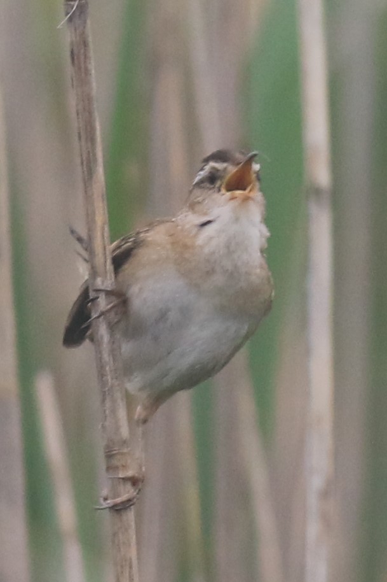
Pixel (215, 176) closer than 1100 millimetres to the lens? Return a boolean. true
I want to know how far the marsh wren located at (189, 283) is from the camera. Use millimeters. 464 millimetres
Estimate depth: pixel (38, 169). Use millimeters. 519 millimetres
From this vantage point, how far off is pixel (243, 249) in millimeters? 456 millimetres
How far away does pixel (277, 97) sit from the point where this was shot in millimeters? 467 millimetres
